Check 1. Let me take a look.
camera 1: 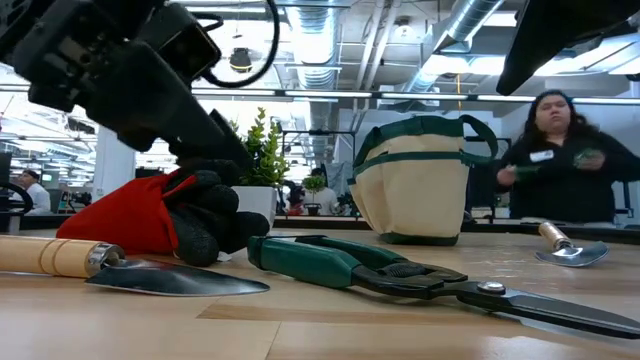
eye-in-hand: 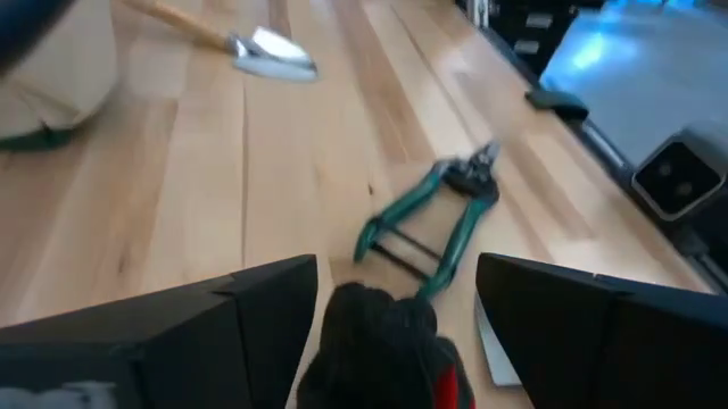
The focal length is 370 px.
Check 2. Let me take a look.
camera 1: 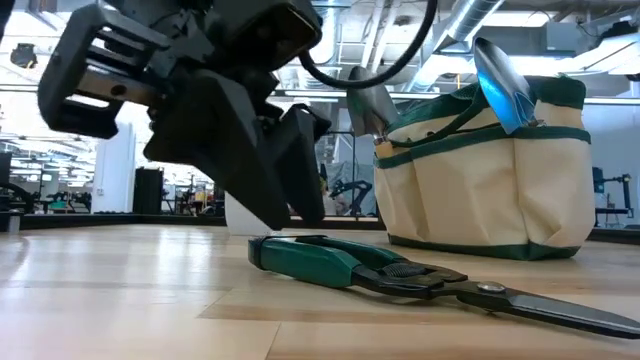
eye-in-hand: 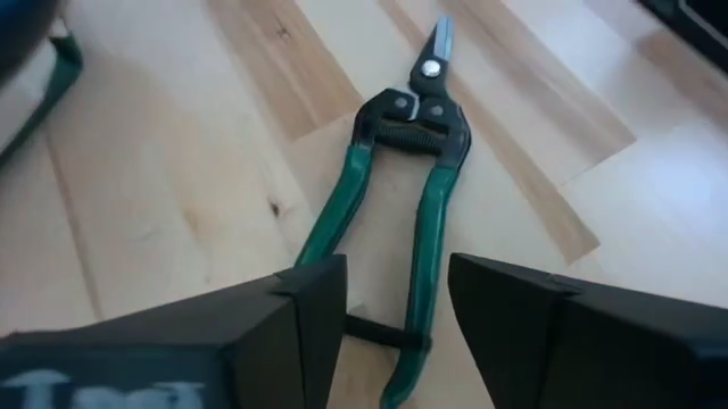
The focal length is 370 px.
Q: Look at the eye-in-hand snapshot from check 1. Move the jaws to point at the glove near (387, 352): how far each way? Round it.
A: I'd say 0 inches to the left and 1 inch down.
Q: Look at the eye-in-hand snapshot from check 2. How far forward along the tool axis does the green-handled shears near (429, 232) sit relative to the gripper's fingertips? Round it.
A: 1 inch forward.
